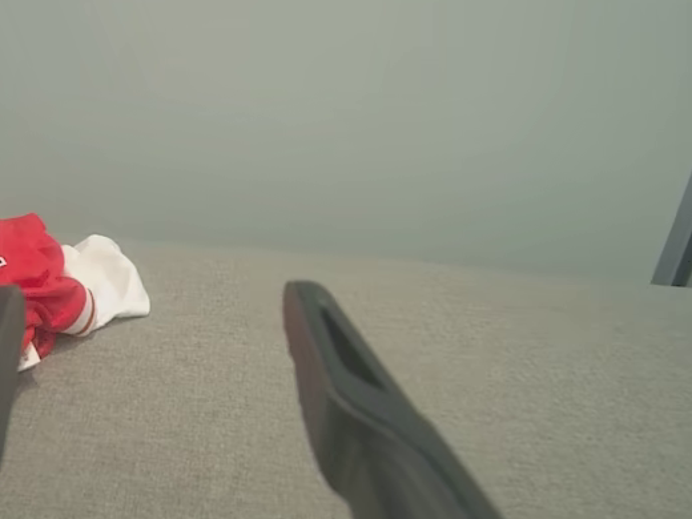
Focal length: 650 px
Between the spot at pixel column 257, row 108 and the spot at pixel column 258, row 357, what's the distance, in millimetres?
480 millimetres

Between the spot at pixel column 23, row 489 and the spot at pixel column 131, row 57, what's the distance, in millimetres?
607 millimetres

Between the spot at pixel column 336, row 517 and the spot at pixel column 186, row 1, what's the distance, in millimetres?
628 millimetres

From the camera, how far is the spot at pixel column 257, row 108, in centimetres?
79.5 centimetres

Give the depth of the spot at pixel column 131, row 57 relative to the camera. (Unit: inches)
29.4 inches

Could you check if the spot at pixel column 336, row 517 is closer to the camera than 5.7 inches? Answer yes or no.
no

